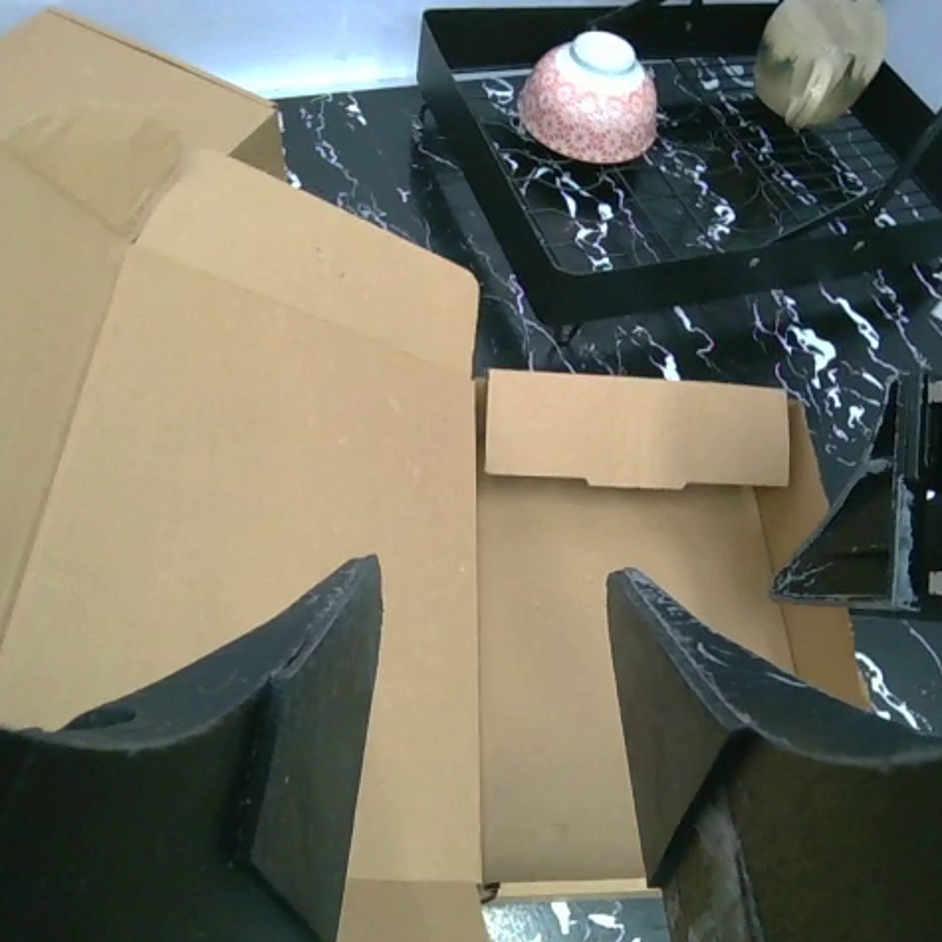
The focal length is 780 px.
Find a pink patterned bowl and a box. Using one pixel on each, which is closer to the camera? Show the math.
Pink patterned bowl: at (588, 100), depth ≈ 58.2 cm
Box: at (177, 387), depth ≈ 30.5 cm
Compare the depths: 30.5 < 58.2
Closer: box
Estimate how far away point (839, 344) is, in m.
0.583
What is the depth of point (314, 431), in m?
0.336
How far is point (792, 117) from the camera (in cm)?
65.9
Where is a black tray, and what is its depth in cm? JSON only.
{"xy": [714, 209], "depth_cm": 64.2}
